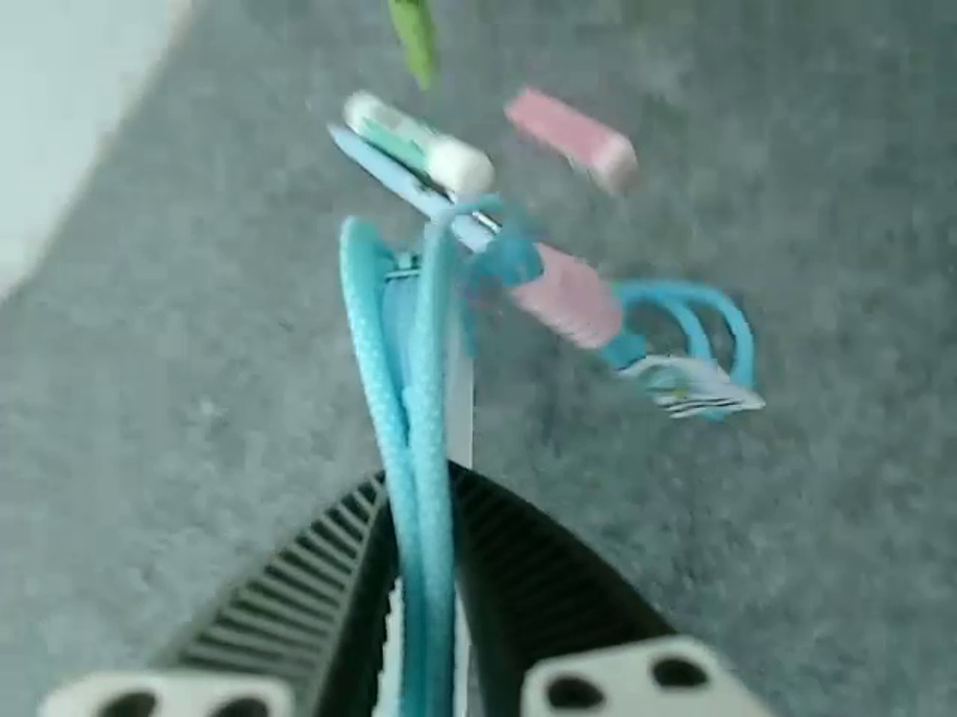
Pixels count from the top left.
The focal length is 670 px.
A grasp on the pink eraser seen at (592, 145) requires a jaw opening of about 1.6 cm.
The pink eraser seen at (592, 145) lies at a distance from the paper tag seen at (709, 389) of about 10.5 cm.
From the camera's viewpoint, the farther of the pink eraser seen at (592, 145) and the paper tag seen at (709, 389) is the pink eraser.
